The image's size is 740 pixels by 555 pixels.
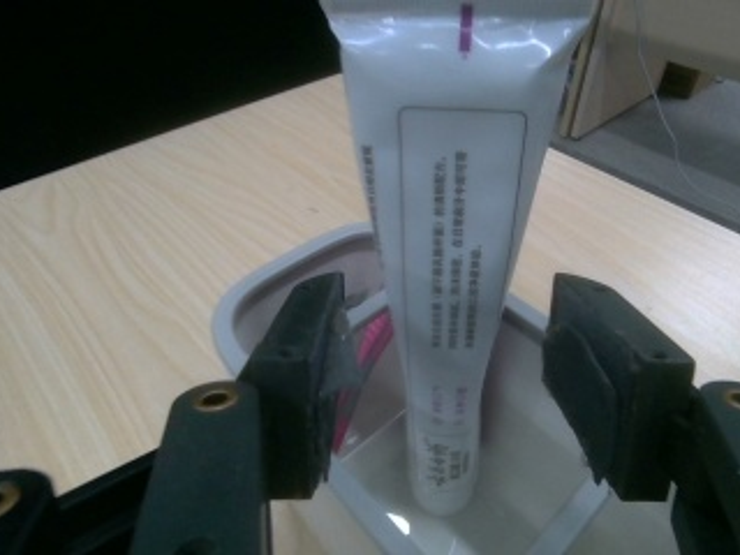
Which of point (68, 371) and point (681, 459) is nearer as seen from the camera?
point (681, 459)

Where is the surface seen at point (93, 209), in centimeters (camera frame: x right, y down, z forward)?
(-20.6, -5.1, 38.7)

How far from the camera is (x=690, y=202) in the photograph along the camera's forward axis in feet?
4.660

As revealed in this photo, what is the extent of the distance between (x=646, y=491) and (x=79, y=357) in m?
0.296

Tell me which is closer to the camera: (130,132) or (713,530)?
(713,530)

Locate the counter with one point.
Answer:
(63, 290)

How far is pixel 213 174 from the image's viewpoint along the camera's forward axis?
1.365 feet

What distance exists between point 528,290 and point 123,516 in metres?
0.280

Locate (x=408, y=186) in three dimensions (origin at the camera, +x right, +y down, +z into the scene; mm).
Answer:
(8, -19, 103)

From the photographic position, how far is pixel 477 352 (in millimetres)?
133

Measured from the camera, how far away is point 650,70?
5.617 feet

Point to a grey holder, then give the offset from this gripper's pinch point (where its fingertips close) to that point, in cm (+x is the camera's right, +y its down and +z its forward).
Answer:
[260, 301], offset (-5.1, 0.1, 5.1)

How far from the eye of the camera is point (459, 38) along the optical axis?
86 mm

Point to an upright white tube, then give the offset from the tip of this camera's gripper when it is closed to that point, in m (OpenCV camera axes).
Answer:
(447,243), offset (0.001, -0.014, -0.001)

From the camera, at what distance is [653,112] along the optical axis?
5.922 ft

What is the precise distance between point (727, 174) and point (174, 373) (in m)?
1.791

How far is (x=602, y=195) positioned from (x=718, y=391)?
0.351m

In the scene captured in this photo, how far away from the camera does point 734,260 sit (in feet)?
1.058

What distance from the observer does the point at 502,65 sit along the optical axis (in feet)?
0.282

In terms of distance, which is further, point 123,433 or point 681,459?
point 123,433
